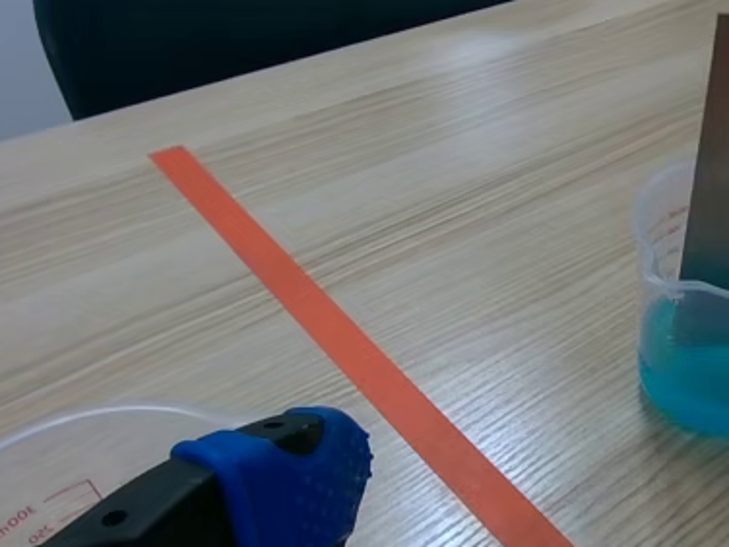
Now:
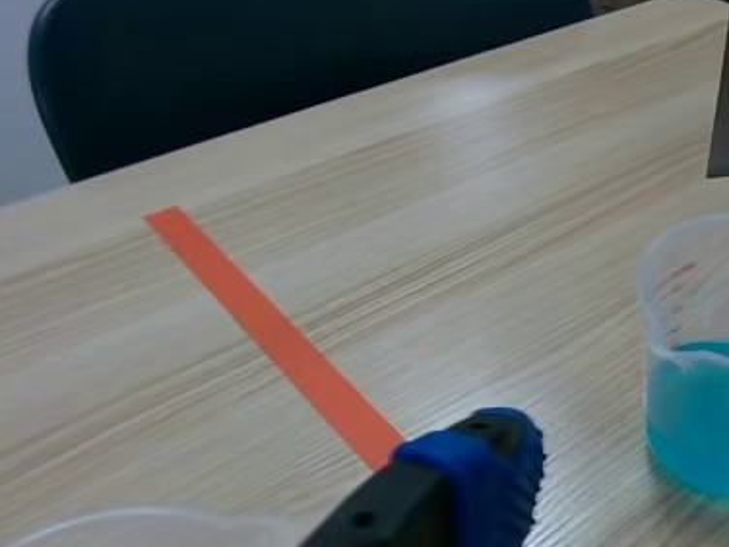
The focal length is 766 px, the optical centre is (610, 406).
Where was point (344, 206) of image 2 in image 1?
[347, 150]
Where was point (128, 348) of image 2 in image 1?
[132, 278]
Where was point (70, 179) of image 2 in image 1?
[74, 116]
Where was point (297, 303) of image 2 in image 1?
[300, 241]
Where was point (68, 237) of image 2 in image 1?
[73, 171]
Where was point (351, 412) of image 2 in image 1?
[351, 345]
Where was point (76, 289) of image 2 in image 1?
[81, 222]
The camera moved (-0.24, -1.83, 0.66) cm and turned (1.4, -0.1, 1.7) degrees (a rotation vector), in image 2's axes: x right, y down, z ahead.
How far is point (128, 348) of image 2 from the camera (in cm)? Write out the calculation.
In image 1: (132, 278)
Lens distortion: small
Corrected for the turn = (132, 278) rotated by (-1.4, 0.1, -1.7) degrees = (132, 311)
Shift in y = 311 - 348 = -37 px
Pixels from centre = 311 - 406 = -95 px
Depth = (focal length * move down - pixels from centre * move ahead) / shift = (766 * (-1.83) - (-95) * 0.66) / (-37) = (-1401.78 - (-62.7)) / (-37) = -1339.08 / (-37) = 36.2 cm
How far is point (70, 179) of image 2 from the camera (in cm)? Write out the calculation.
In image 1: (74, 116)
Lens distortion: too large to triangulate
Depth by eye ~ 49.0 cm
